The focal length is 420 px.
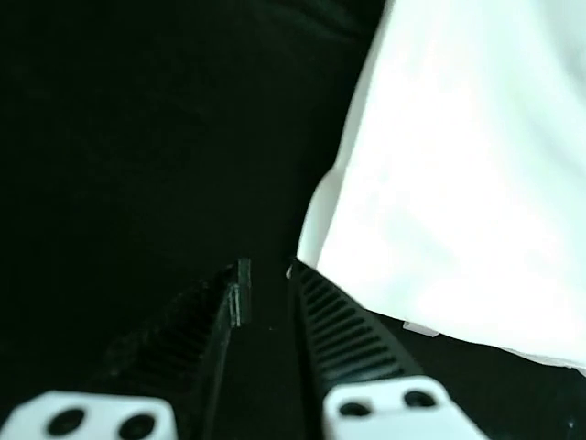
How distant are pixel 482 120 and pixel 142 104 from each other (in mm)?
125

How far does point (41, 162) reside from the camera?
15.6cm

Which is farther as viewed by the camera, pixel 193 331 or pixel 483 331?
pixel 483 331

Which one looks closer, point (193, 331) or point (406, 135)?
point (193, 331)

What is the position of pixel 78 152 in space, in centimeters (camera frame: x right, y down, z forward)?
(-7.6, -2.3, 15.6)

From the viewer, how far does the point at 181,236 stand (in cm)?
16.4

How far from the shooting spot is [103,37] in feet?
0.479

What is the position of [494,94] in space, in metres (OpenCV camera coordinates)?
(0.078, -0.043, 0.153)

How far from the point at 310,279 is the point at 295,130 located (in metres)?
0.061

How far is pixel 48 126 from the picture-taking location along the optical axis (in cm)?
15.3

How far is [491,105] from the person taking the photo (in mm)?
154

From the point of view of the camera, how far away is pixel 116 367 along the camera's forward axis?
0.281 feet

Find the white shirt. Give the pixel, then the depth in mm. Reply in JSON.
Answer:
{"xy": [458, 182], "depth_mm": 161}

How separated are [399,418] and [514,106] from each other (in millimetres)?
128

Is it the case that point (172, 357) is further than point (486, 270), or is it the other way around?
point (486, 270)

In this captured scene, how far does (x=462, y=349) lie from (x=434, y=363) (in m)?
0.013

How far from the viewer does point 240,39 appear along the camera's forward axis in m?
0.146

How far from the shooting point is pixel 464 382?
7.23 inches
